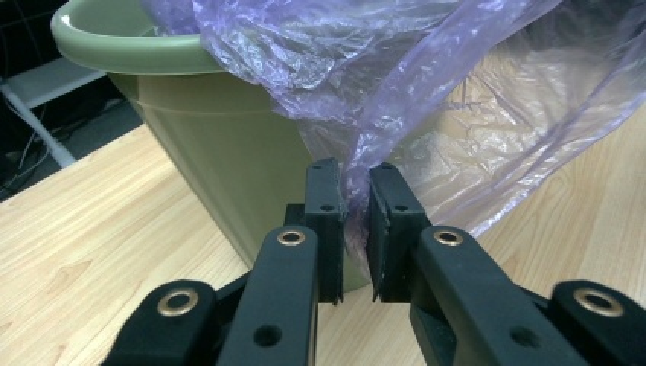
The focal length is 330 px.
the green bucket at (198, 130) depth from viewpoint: 13 centimetres
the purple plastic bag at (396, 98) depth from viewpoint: 10 centimetres
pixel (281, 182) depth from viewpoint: 16 centimetres
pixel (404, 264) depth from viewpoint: 8 centimetres
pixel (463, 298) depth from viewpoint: 6 centimetres
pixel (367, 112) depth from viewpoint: 10 centimetres
